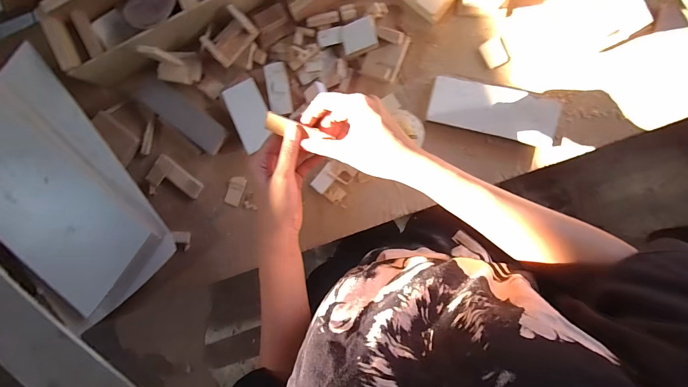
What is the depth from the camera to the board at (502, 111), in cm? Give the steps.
Edges: (430, 93), (558, 124)
Physical span across the line of sight: about 20.2 cm
Span in pixels = sqrt((558 - 430)^2 + (124 - 93)^2) = 132 px
Focal length: about 330 px
Depth = focal length * physical span / span in pixels = 330 * 20.2 / 132 = 50.5 cm
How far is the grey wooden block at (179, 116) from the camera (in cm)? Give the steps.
Edges: (139, 84), (223, 144)
Physical span across the line of sight: about 16.8 cm
Span in pixels = sqrt((223 - 139)^2 + (144 - 84)^2) = 103 px
Depth = focal length * physical span / span in pixels = 330 * 16.8 / 103 = 53.8 cm
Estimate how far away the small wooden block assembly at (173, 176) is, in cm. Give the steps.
Edges: (152, 166), (197, 198)
Physical span across the line of sight: about 9.4 cm
Span in pixels = sqrt((197 - 152)^2 + (198 - 166)^2) = 55 px
Depth = focal length * physical span / span in pixels = 330 * 9.4 / 55 = 56.4 cm
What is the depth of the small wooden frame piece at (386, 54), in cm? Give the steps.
Edges: (394, 29), (375, 79)
Physical span across the line of sight: about 8.2 cm
Span in pixels = sqrt((394 - 375)^2 + (79 - 29)^2) = 53 px
Depth = focal length * physical span / span in pixels = 330 * 8.2 / 53 = 51.1 cm
